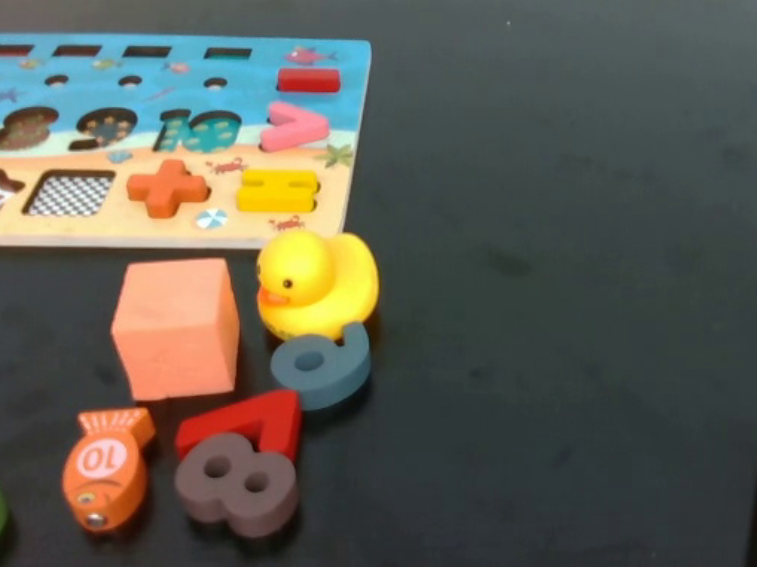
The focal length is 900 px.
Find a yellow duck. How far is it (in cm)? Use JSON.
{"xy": [317, 284], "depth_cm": 33.2}
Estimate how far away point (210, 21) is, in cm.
52.1
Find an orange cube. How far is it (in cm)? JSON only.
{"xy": [176, 326], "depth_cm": 30.7}
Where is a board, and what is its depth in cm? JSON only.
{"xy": [347, 116], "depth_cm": 45.4}
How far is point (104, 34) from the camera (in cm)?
50.2
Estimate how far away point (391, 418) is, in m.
0.329
